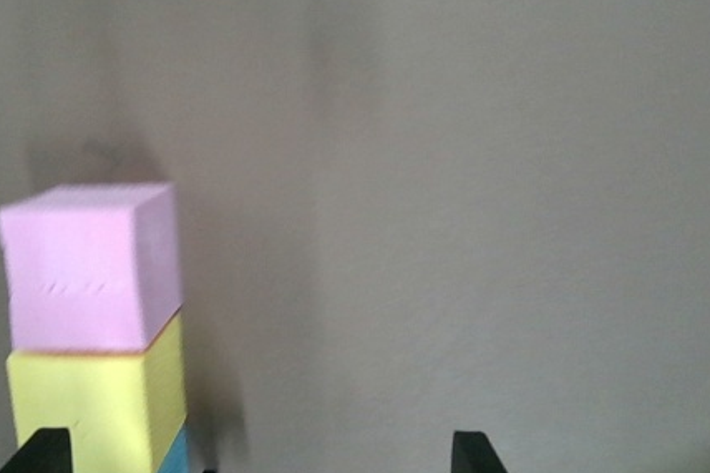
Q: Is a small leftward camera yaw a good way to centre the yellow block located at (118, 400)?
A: yes
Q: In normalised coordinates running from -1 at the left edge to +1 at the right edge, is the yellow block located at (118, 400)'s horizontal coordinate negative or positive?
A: negative
